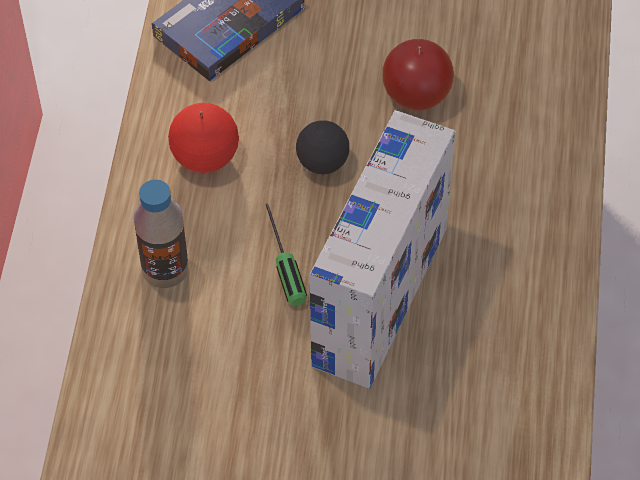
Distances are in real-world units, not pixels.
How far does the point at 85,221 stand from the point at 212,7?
3.124 ft

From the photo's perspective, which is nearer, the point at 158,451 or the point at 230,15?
the point at 158,451

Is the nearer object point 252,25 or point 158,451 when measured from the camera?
point 158,451

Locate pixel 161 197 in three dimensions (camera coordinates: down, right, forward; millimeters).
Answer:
(-41, -153, 1790)

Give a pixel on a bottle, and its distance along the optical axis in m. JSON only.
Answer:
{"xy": [160, 236], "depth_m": 1.815}

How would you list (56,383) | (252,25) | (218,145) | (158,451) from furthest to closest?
1. (56,383)
2. (252,25)
3. (218,145)
4. (158,451)

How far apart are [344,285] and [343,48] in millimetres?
454

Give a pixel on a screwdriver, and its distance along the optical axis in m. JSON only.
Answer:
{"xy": [289, 272], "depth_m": 1.879}

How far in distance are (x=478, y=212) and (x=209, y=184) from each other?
28.5 centimetres

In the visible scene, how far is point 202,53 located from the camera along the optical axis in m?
2.034

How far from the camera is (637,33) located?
3.168 meters

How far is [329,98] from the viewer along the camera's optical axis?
2.028 meters

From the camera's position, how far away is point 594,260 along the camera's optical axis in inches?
75.14

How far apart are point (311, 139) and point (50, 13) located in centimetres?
138.0

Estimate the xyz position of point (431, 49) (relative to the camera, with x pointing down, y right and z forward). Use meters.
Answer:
(-0.203, 0.119, 1.976)

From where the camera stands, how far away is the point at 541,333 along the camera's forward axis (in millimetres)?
1860

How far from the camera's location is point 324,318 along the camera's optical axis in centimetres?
175.2

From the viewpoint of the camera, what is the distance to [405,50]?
6.482 feet

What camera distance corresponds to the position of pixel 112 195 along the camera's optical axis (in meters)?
1.958
